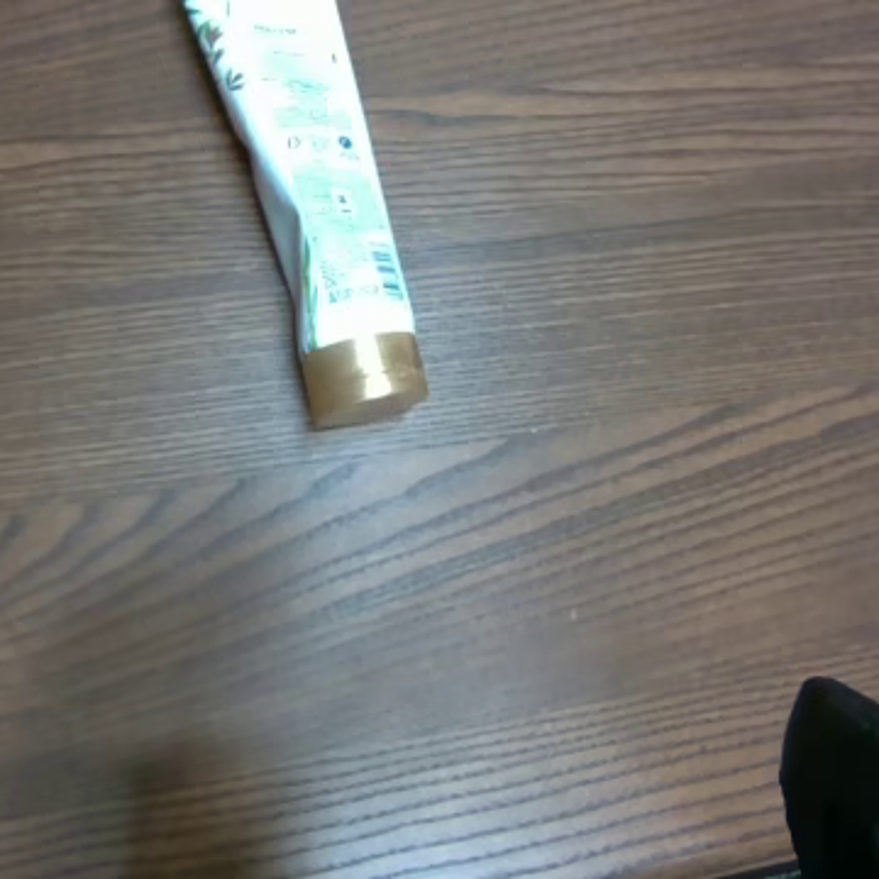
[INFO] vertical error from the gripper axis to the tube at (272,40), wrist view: 7.8 cm up
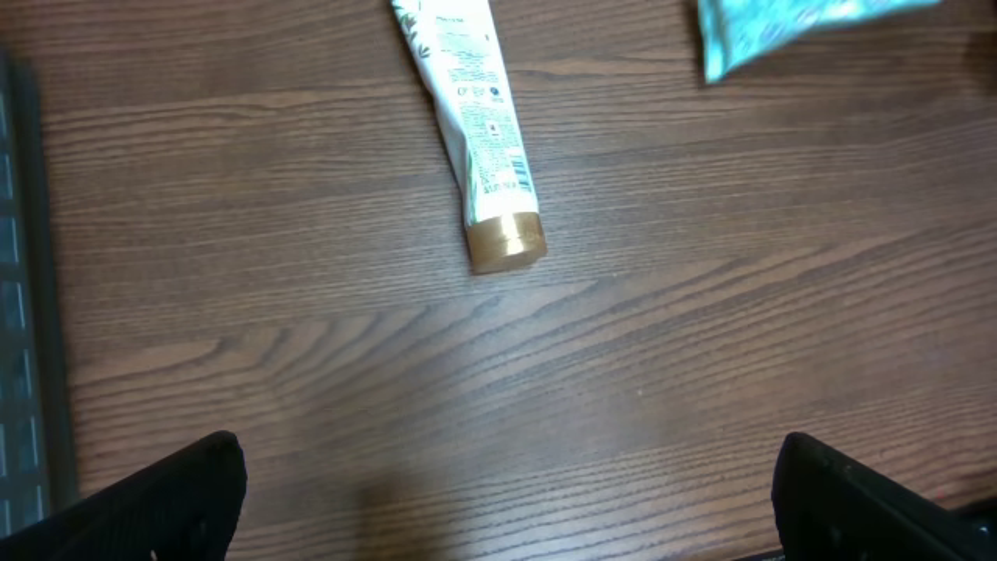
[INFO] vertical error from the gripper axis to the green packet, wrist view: 7.9 cm up
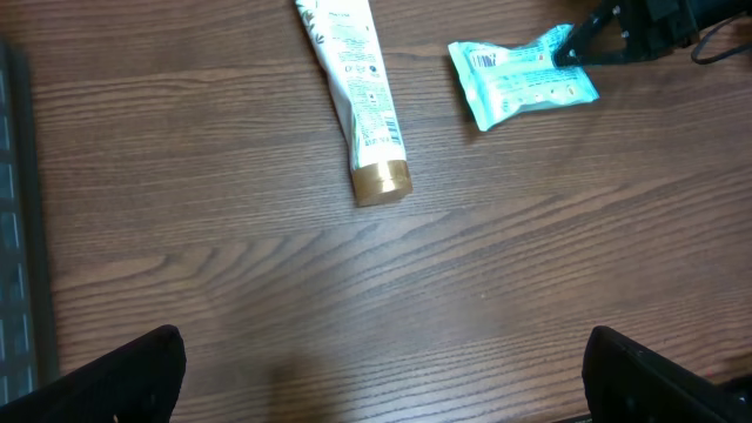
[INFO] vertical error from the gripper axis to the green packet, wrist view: 2.7 cm up
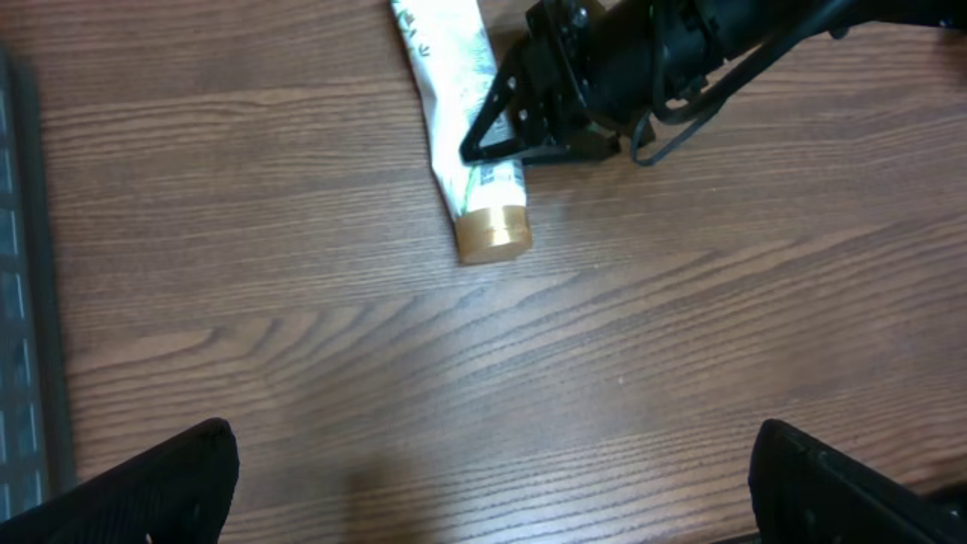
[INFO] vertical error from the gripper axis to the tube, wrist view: 7.9 cm up
